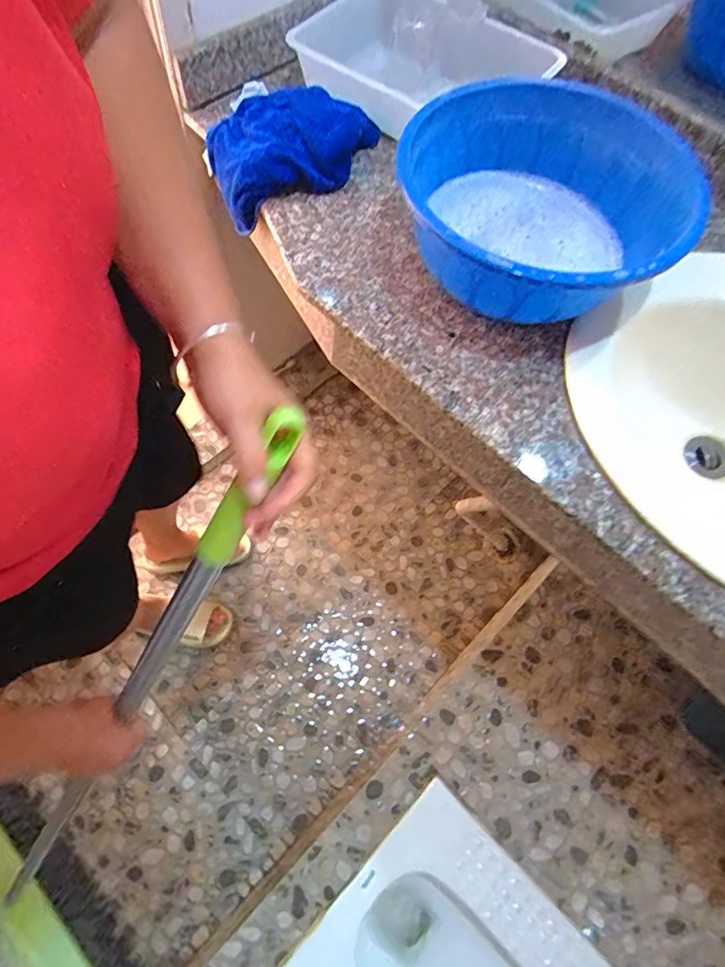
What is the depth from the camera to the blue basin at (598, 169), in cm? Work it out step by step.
Edge pixels: (404, 197), (710, 197)
Actual span across the view ≈ 34.3 cm
Span in pixels = 710 − 404 = 306 px
Focal length ≈ 500 px
Depth = focal length × actual span / span in pixels = 500 × 34.3 / 306 = 56.0 cm
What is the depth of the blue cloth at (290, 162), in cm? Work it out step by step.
Edge pixels: (220, 195), (371, 120)
Actual span across the view ≈ 21.7 cm
Span in pixels = √((371 − 220)² + (195 − 120)²) = 169 px
Depth = focal length × actual span / span in pixels = 500 × 21.7 / 169 = 64.2 cm
